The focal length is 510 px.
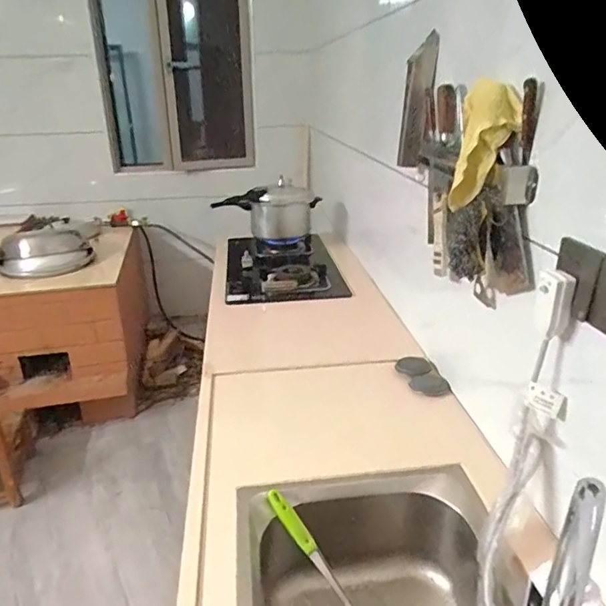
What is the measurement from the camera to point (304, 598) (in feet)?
2.873

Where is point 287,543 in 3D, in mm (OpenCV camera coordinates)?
(-26, 401, 846)

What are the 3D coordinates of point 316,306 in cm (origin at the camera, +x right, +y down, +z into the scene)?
(4.0, 1.1, 156.7)

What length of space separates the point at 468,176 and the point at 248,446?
74.5cm

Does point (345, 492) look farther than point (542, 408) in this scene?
Yes

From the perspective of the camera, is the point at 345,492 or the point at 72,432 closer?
the point at 345,492

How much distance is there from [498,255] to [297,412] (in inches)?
23.35

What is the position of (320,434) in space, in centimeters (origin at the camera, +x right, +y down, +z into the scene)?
(3.9, 29.7, 114.9)

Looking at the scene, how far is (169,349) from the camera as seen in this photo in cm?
282.5

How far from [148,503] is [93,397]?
24.84 inches

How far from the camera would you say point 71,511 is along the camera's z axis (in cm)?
182.4

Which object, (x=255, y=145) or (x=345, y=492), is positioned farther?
(x=255, y=145)

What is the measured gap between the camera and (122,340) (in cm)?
226.5

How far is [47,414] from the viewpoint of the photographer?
2170 millimetres

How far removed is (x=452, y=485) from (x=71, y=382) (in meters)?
1.849

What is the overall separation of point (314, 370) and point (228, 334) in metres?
0.338

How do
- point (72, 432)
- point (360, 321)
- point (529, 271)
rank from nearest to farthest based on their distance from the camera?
point (529, 271) → point (360, 321) → point (72, 432)

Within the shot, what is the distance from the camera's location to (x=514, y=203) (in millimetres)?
758

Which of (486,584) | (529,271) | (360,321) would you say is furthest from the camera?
(360,321)

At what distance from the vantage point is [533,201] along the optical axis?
0.748 m

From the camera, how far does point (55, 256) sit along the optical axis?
2.266m

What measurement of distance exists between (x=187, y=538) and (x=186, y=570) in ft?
0.186

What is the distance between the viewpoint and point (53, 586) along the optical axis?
5.270 ft
